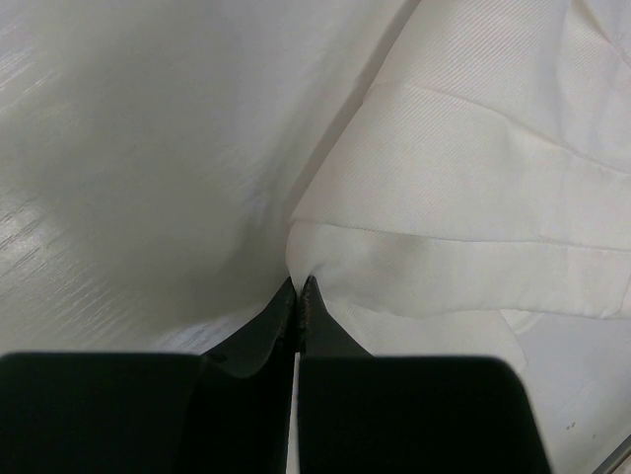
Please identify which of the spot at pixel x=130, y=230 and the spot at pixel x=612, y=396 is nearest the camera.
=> spot at pixel x=130, y=230
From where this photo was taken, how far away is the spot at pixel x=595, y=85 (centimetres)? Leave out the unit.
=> 17.7
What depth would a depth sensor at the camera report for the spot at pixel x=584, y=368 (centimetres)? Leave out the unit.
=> 25.6
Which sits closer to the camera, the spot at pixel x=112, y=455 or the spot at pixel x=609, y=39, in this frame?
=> spot at pixel x=112, y=455
